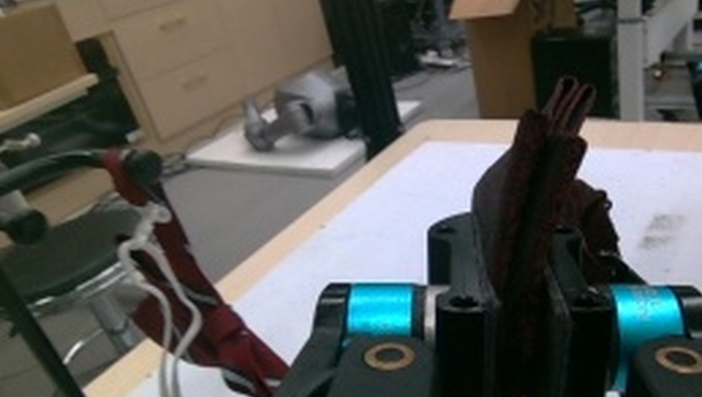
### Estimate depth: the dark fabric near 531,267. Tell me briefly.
0.09 m or so.

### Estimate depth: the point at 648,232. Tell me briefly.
0.42 m or so.

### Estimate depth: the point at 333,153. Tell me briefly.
2.42 m or so.

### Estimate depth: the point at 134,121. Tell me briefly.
2.82 m or so.

